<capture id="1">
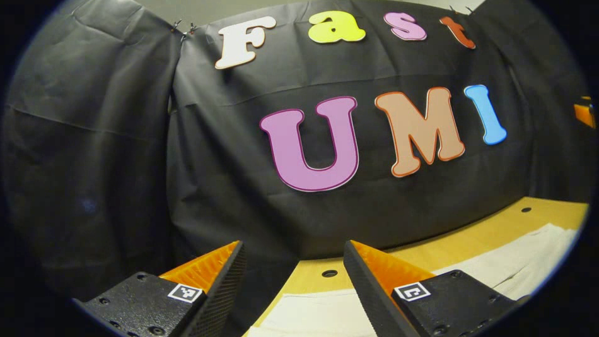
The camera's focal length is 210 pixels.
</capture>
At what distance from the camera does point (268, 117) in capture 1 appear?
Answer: 61.0 cm
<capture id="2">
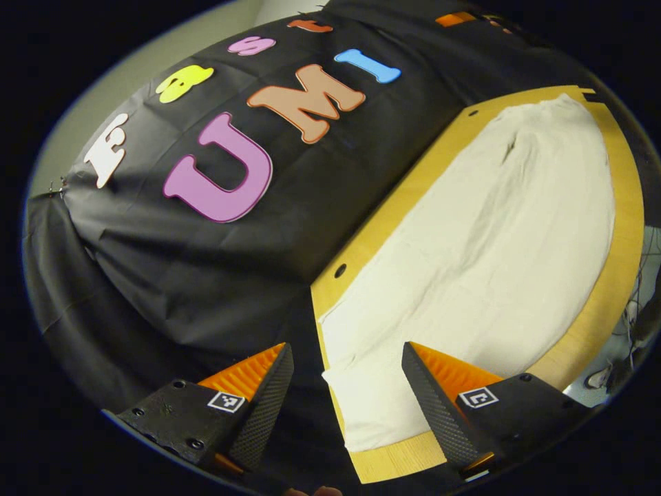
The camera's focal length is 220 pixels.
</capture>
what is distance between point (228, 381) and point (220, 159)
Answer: 60.3 cm
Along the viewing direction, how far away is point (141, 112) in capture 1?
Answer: 51.4 cm
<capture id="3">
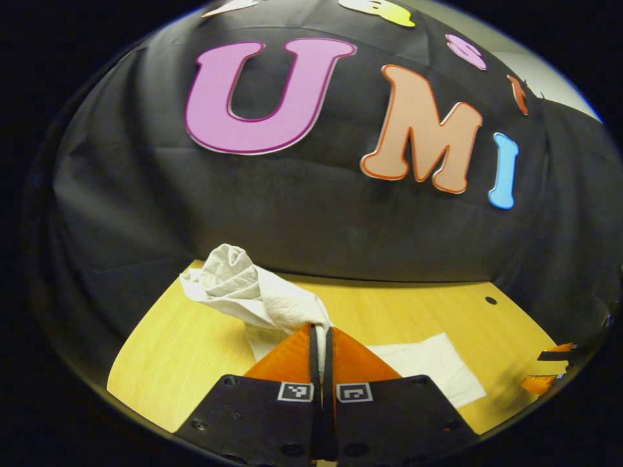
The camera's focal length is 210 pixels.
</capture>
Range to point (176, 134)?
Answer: 29.6 cm
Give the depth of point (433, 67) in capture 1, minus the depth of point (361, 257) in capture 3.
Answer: 8.4 cm
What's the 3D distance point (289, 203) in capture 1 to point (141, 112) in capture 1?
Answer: 62.5 cm
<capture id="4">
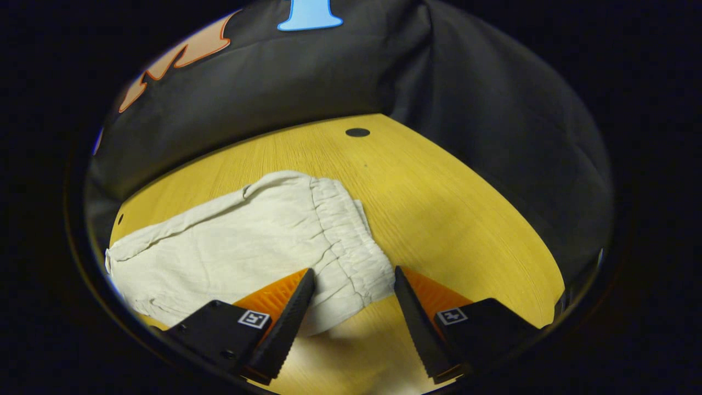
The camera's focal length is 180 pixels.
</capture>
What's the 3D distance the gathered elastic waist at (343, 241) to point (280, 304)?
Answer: 8.7 cm
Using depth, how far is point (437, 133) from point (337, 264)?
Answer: 67.6 cm
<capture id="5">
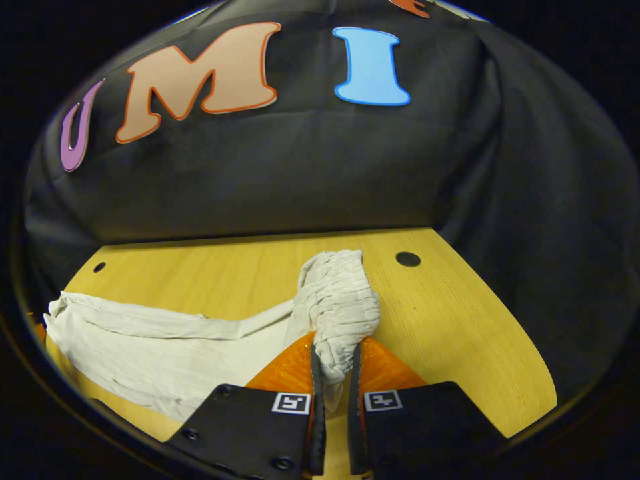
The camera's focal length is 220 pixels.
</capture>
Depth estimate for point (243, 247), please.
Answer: 46.1 cm
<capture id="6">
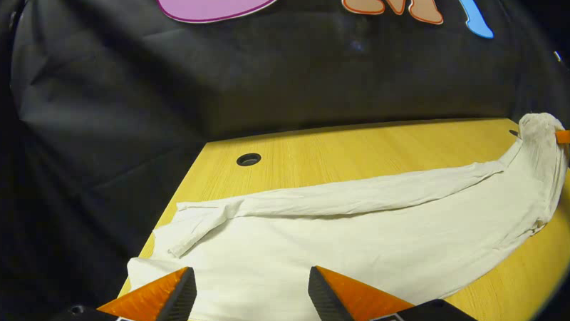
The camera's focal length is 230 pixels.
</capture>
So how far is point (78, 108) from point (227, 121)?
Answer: 37.6 cm
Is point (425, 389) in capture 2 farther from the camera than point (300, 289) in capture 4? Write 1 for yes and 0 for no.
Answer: 0
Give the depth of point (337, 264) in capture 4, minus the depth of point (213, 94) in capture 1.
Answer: -49.5 cm
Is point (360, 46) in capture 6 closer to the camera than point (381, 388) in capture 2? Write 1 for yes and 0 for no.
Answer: 0
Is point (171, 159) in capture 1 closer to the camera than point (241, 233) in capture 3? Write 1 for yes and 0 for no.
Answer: 0
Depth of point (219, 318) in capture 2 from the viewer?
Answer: 59.4 cm
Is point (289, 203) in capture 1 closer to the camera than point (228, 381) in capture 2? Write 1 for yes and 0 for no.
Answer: 0
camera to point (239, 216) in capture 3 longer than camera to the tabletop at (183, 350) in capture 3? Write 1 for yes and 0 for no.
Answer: 1
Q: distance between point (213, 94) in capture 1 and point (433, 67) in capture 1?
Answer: 85.6 cm
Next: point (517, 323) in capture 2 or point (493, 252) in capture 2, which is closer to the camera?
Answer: Point (517, 323) in capture 2
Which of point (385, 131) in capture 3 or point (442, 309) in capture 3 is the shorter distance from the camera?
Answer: Point (385, 131) in capture 3
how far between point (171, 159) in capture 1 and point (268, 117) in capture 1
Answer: 42.3 cm
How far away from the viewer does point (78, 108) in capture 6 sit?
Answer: 35.2 cm
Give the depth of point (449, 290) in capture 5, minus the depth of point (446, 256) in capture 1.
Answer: -10.7 cm
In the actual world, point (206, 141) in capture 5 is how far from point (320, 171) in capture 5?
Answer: 25.5 cm
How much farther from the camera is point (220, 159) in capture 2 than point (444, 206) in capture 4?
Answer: 29.8 cm
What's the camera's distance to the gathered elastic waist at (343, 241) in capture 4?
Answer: 15.7 cm
